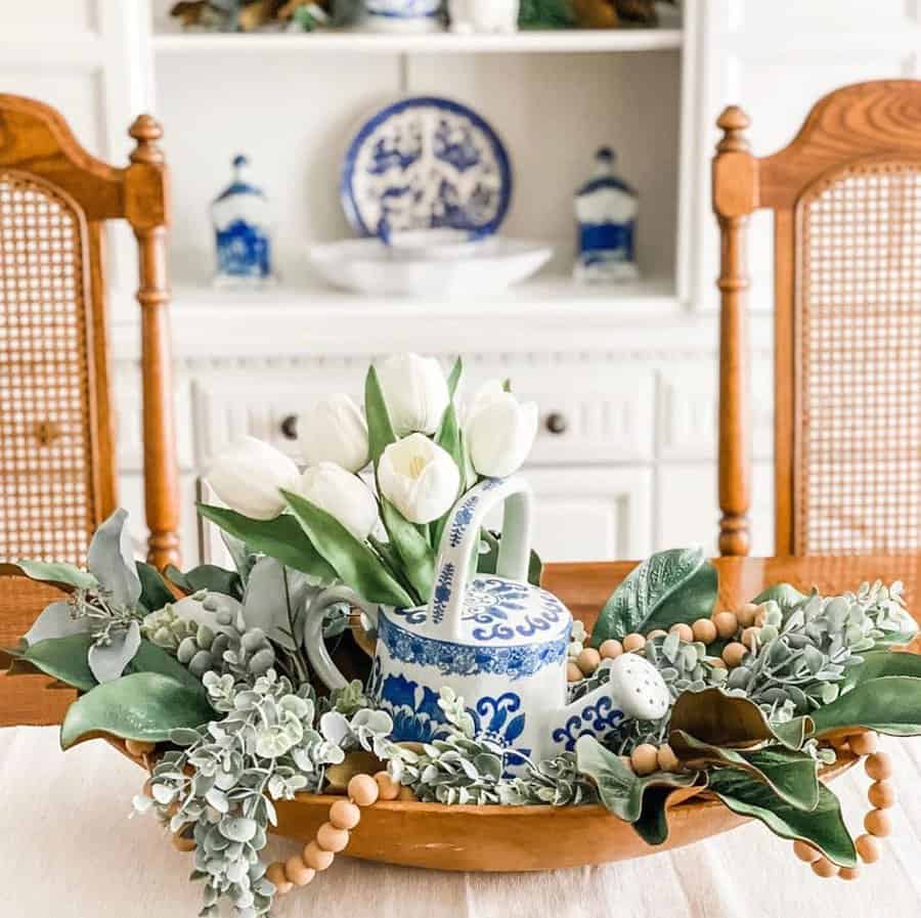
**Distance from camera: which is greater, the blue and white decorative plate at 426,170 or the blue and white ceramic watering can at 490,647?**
blue and white decorative plate

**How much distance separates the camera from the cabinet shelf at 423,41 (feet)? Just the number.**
11.1

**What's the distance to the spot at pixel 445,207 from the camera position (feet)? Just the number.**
12.2

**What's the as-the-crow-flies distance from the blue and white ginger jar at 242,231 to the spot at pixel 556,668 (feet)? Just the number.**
6.2

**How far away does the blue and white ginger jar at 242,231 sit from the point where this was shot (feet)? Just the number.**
11.7

